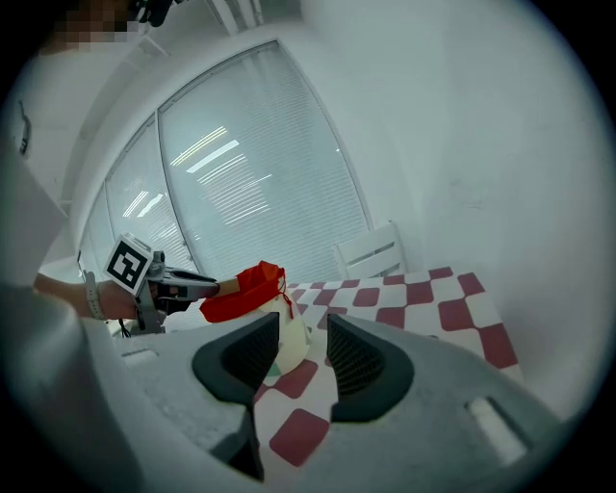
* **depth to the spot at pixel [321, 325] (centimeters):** 34.6
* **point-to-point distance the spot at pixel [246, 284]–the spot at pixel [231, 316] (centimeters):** 16.9
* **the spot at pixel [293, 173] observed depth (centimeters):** 72.1
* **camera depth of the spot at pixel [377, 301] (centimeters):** 34.4
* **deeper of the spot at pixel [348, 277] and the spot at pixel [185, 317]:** spot at pixel [185, 317]
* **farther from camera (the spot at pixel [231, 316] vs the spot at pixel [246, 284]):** spot at pixel [246, 284]
